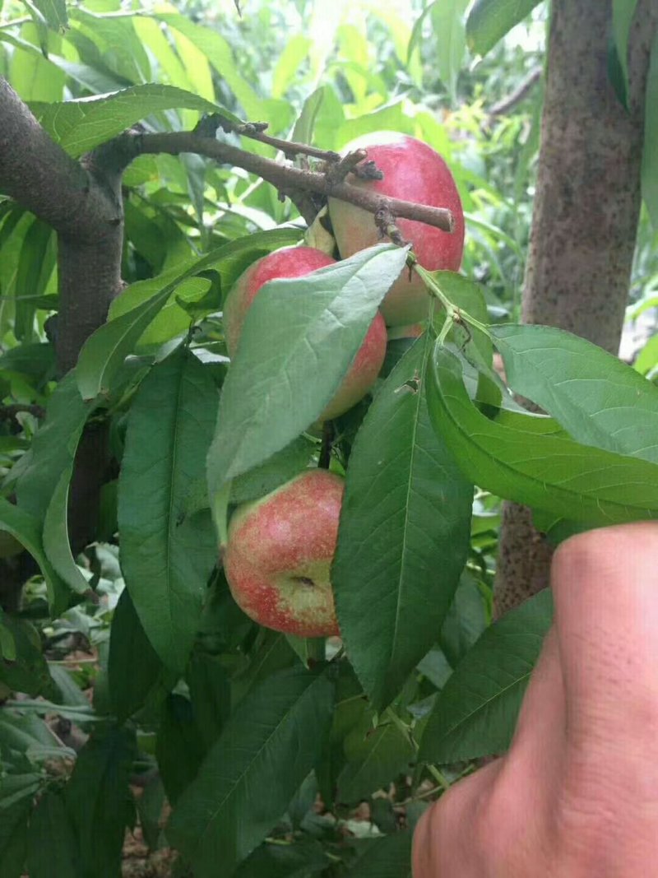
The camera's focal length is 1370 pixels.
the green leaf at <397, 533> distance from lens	46cm.
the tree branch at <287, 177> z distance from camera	50cm.
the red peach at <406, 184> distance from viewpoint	51cm.
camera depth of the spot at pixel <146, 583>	51cm.
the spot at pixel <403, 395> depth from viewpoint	45cm.
